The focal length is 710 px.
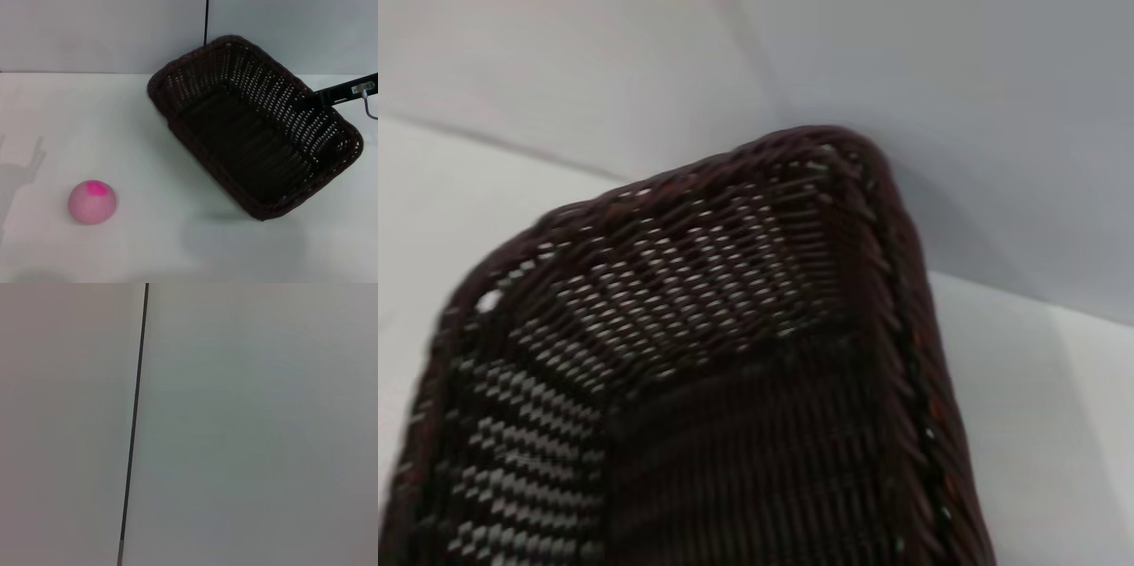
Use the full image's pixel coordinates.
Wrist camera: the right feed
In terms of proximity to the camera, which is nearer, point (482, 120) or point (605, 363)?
point (605, 363)

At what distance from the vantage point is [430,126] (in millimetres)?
602

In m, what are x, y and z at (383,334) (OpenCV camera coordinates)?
(-0.248, 0.032, 0.471)

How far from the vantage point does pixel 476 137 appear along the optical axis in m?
0.561

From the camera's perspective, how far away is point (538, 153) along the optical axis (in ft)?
1.695

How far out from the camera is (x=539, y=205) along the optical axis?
19.23 inches

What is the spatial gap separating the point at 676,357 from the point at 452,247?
0.733 ft

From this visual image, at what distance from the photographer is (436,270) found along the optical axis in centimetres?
49.0

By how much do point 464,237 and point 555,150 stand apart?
88 millimetres

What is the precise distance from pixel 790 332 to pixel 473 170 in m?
0.321

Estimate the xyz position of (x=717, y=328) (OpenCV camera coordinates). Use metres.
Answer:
(-0.024, 0.022, 0.363)

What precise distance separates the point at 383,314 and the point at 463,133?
166mm

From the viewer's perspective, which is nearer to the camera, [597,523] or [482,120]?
[597,523]

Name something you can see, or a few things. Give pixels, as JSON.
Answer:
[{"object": "basket", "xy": [733, 390]}]

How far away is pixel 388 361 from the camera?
453mm

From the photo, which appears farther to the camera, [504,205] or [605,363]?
[504,205]

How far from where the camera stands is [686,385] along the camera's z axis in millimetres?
362

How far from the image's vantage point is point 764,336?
1.175 ft
